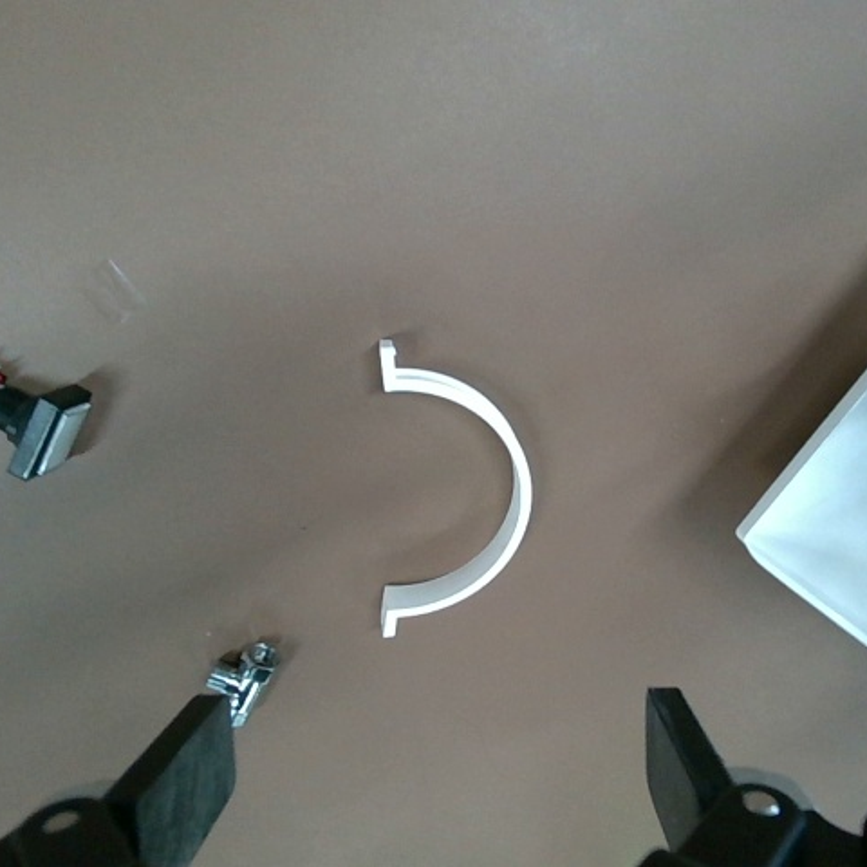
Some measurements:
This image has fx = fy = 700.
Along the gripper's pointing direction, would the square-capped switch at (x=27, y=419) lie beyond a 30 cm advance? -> No
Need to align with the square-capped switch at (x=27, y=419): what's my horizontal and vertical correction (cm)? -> Left by 23.6 cm, up by 5.5 cm
